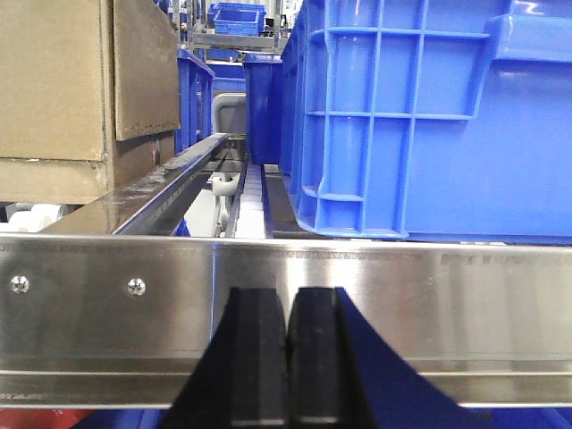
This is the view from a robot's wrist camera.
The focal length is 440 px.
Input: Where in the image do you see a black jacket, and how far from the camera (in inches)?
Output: I don't see any black jacket in this image.
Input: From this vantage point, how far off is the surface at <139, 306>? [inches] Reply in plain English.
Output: The scene depth at the surface at <139, 306> is 9.0 in.
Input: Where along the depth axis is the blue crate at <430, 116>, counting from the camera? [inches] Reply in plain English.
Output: The distance from the camera to the blue crate at <430, 116> is 11.0 in.
